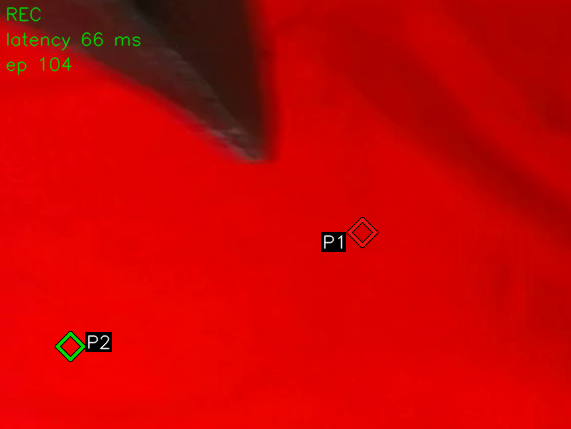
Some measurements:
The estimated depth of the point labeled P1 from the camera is 0.304 m.
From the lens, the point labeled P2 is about 0.372 m away.
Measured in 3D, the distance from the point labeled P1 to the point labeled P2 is 0.156 m.
